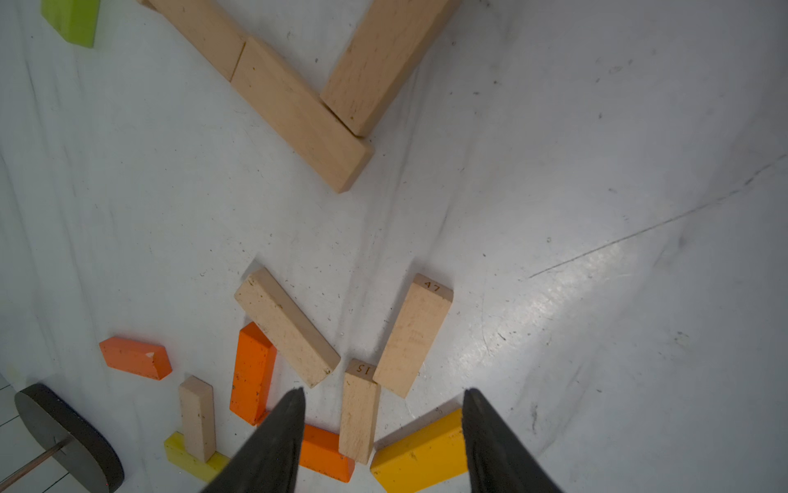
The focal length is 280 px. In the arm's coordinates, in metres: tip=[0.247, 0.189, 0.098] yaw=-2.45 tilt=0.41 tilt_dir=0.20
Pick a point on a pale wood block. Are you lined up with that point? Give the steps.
Pale wood block: pixel (428, 298)
Spot straight below the gripper: (429, 309)
Error right in the picture ≈ -0.001 m
Error up in the picture ≈ 0.006 m
Picture right, in the arm's axes = (cos(yaw), sin(yaw)) = (cos(-2.45), sin(-2.45)) = (-0.770, -0.638)
Picture up, in the arm's axes = (-sin(yaw), cos(yaw)) = (0.638, -0.770)
Move = error right × picture right + error up × picture up = -0.001 × (-0.770, -0.638) + 0.006 × (0.638, -0.770) = (0.005, -0.004) m
Target = tip + move = (0.247, 0.189) + (0.005, -0.004) = (0.252, 0.185) m
Length of the move = √(0.005² + (-0.004)²) = 0.006 m
Lined up (within 0.02 m)? 0.006 < 0.02, so yes
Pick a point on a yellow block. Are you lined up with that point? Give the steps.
Yellow block: pixel (425, 459)
Spot straight below the gripper: (429, 309)
Error right in the picture ≈ 0.002 m
Error up in the picture ≈ -0.104 m
Picture right, in the arm's axes = (cos(yaw), sin(yaw)) = (cos(-2.45), sin(-2.45)) = (-0.770, -0.638)
Picture up, in the arm's axes = (-sin(yaw), cos(yaw)) = (0.638, -0.770)
Move = error right × picture right + error up × picture up = 0.002 × (-0.770, -0.638) + (-0.104) × (0.638, -0.770) = (-0.068, 0.079) m
Target = tip + move = (0.247, 0.189) + (-0.068, 0.079) = (0.179, 0.268) m
Length of the move = √((-0.068)² + 0.079²) = 0.104 m
Lined up (within 0.02 m)? 0.104 ≥ 0.02, so no
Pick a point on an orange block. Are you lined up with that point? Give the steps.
Orange block: pixel (132, 356)
Spot straight below the gripper: (429, 309)
Error right in the picture ≈ -0.306 m
Error up in the picture ≈ -0.106 m
Picture right, in the arm's axes = (cos(yaw), sin(yaw)) = (cos(-2.45), sin(-2.45)) = (-0.770, -0.638)
Picture up, in the arm's axes = (-sin(yaw), cos(yaw)) = (0.638, -0.770)
Move = error right × picture right + error up × picture up = -0.306 × (-0.770, -0.638) + (-0.106) × (0.638, -0.770) = (0.168, 0.277) m
Target = tip + move = (0.247, 0.189) + (0.168, 0.277) = (0.415, 0.466) m
Length of the move = √(0.168² + 0.277²) = 0.324 m
Lined up (within 0.02 m)? 0.324 ≥ 0.02, so no
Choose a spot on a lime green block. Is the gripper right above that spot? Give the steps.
Lime green block: pixel (78, 19)
Spot straight below the gripper: (429, 309)
Error right in the picture ≈ -0.254 m
Error up in the picture ≈ 0.166 m
Picture right, in the arm's axes = (cos(yaw), sin(yaw)) = (cos(-2.45), sin(-2.45)) = (-0.770, -0.638)
Picture up, in the arm's axes = (-sin(yaw), cos(yaw)) = (0.638, -0.770)
Move = error right × picture right + error up × picture up = -0.254 × (-0.770, -0.638) + 0.166 × (0.638, -0.770) = (0.301, 0.034) m
Target = tip + move = (0.247, 0.189) + (0.301, 0.034) = (0.548, 0.223) m
Length of the move = √(0.301² + 0.034²) = 0.303 m
Lined up (within 0.02 m)? 0.303 ≥ 0.02, so no
